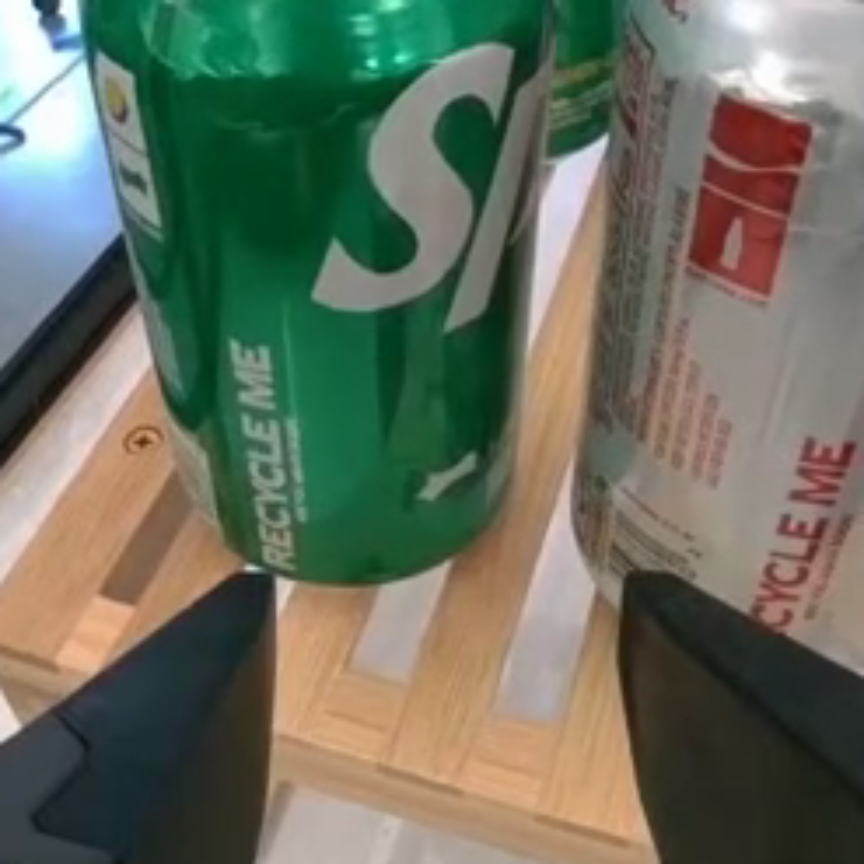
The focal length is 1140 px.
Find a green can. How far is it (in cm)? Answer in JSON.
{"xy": [316, 12], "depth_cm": 13.1}
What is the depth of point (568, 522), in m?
0.22
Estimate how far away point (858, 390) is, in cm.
13.9
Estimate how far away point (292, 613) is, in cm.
21.3
